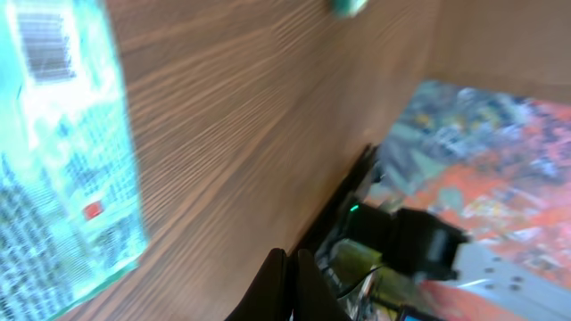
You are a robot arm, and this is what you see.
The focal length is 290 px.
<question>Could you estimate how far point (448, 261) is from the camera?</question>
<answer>The camera sees point (448, 261) at a depth of 340 millimeters.</answer>
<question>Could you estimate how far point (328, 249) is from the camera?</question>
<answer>The camera sees point (328, 249) at a depth of 387 millimeters.</answer>
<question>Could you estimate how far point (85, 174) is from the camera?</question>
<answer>The camera sees point (85, 174) at a depth of 105 millimeters.</answer>
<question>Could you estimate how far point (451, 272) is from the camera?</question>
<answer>The camera sees point (451, 272) at a depth of 334 millimeters.</answer>
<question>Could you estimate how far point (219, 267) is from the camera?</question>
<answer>The camera sees point (219, 267) at a depth of 241 millimeters.</answer>
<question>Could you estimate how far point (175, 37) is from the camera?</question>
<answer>The camera sees point (175, 37) at a depth of 143 millimeters.</answer>
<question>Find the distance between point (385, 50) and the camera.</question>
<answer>Looking through the camera, point (385, 50) is about 436 millimeters away.</answer>
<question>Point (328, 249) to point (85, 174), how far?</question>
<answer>Taking depth into account, point (328, 249) and point (85, 174) are 330 millimeters apart.</answer>
